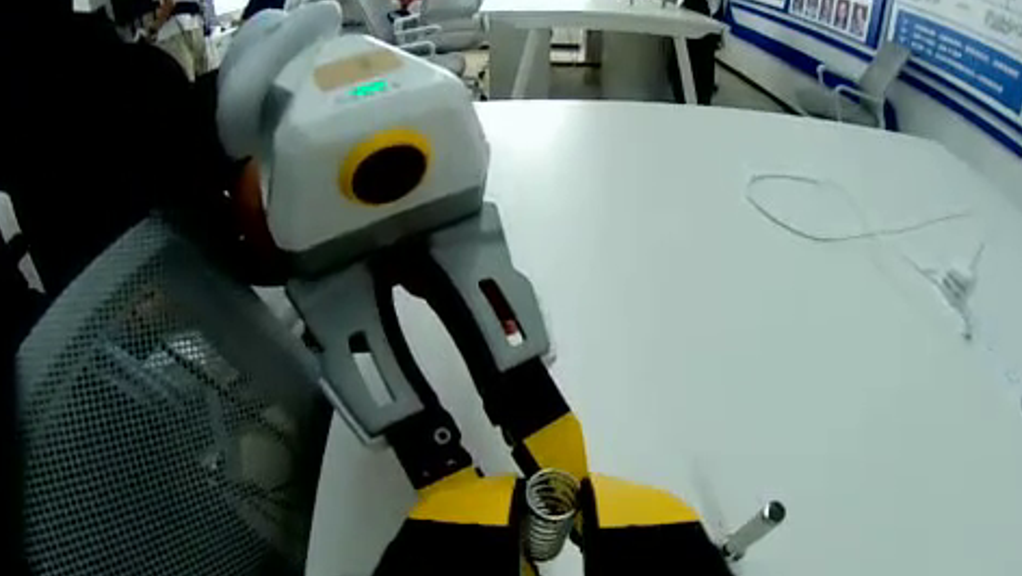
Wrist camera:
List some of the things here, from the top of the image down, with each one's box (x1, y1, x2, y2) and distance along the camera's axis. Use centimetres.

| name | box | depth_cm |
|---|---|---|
| gray mesh chair | [797, 41, 912, 130] | 209.3 |
| silver metal cylinder | [721, 500, 786, 561] | 18.4 |

